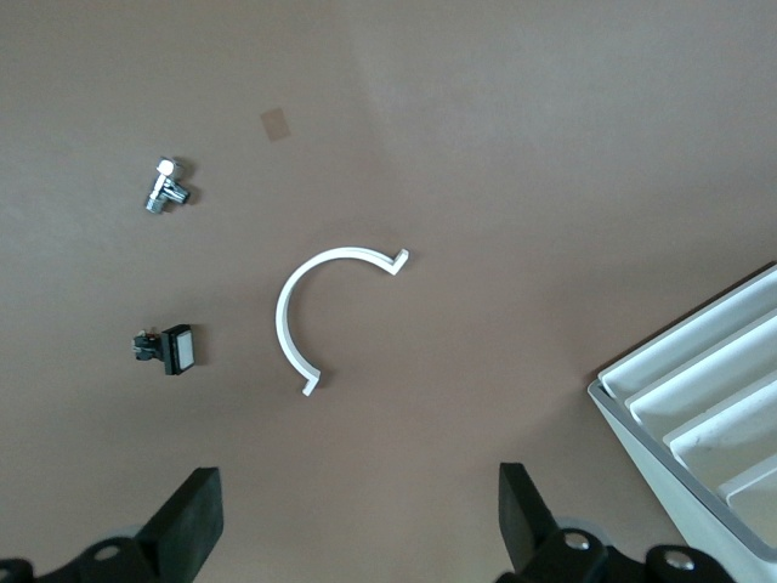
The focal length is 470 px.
1. Is the white curved clip less than 18 cm from the gripper's fingertips? Return a boolean.
False
